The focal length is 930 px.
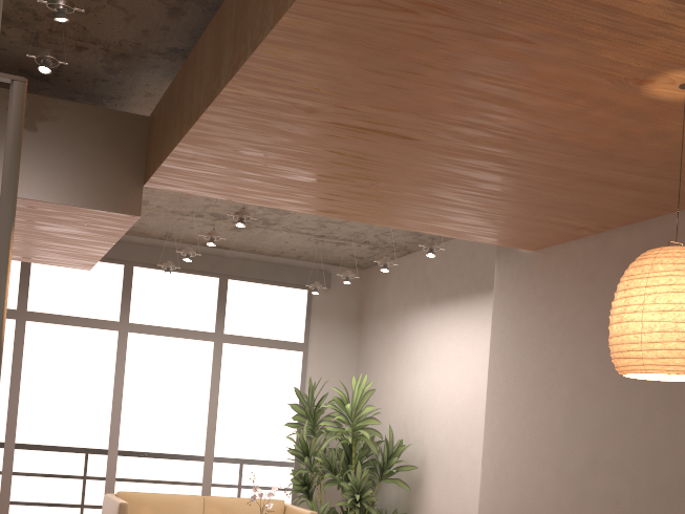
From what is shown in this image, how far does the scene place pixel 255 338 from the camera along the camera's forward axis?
10.00 m

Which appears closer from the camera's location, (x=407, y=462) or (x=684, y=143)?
(x=684, y=143)

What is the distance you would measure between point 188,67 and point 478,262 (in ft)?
14.3

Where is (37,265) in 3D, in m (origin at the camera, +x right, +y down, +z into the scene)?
(-3.06, 0.08, 9.23)

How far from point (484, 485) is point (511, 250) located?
1.63 meters

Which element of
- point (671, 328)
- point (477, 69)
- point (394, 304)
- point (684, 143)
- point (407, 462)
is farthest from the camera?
point (394, 304)

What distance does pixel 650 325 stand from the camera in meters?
3.12

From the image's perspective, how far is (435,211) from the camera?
5.40 m

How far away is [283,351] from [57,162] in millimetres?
5300

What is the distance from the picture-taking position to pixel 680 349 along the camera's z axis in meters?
3.07

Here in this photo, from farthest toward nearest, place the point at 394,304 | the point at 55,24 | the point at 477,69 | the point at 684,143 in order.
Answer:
the point at 394,304 → the point at 55,24 → the point at 684,143 → the point at 477,69

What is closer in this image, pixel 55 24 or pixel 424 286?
pixel 55 24

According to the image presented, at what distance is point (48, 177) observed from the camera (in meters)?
5.09

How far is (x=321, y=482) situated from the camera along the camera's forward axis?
10.0 meters

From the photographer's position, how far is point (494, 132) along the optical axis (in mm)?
4052

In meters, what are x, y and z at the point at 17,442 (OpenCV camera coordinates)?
(-3.22, 1.81, 8.88)

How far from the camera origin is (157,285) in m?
9.68

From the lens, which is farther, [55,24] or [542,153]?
[55,24]

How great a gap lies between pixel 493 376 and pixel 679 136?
2809 millimetres

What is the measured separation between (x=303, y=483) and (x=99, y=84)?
16.9 ft

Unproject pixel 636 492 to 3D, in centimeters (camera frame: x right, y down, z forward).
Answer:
(158, 126, 493)

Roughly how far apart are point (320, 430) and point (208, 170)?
17.4 feet

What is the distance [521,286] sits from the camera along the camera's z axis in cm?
629
